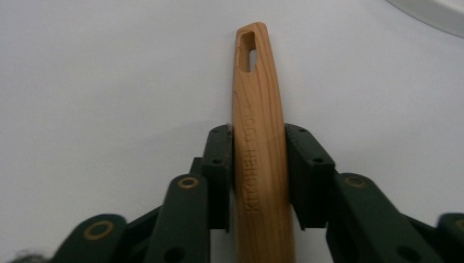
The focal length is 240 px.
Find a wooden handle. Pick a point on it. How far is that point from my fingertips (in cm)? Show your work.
Where the fingertips would meet: at (253, 145), depth ≈ 11.2 cm
Wooden handle: at (263, 214), depth ≈ 8.0 cm
Forward = object depth − fingertip depth = 8.0 − 11.2 = -3.2 cm
Right of the fingertips ≈ 0.0 cm
Down from the fingertips ≈ 2.1 cm
Total distance = √(forward² + right² + down²) = √((-3.2)² + 0.0² + 2.1²) = 3.8 cm
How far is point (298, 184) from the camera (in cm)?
8.0
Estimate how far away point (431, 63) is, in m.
0.117
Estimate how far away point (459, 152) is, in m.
0.106
